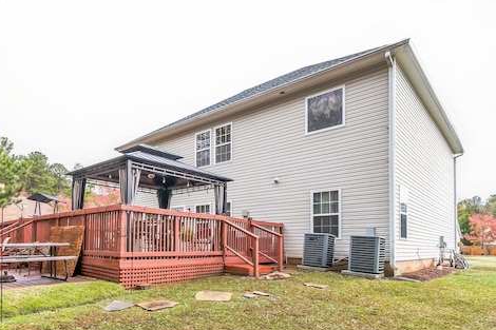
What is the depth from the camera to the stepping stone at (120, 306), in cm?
423.6
